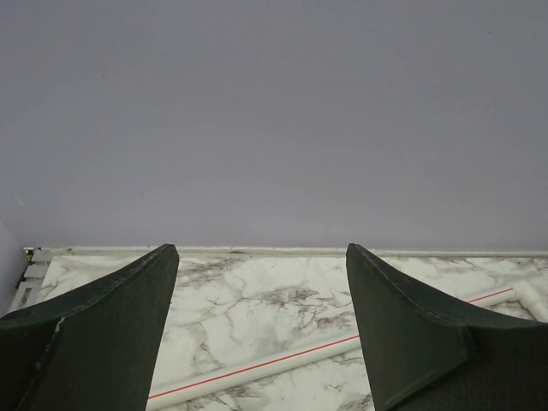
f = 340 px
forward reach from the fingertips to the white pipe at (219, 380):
30 mm
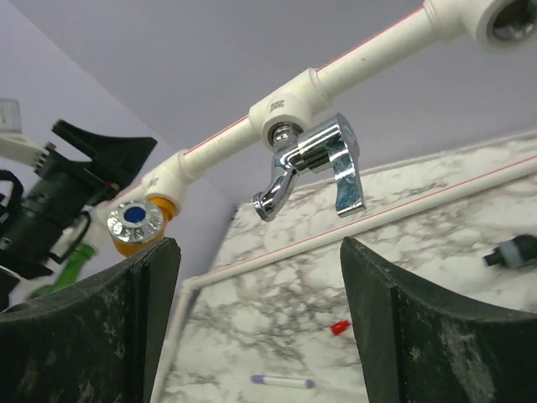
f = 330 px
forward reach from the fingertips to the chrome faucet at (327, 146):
64 mm
